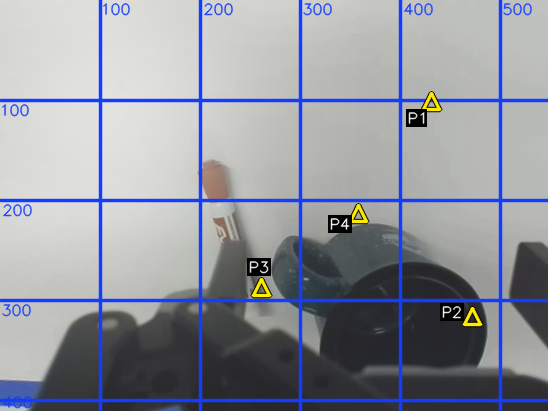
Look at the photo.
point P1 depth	33.8 centimeters
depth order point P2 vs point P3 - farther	point P3
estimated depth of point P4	35.9 centimeters
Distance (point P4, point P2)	10.8 centimeters
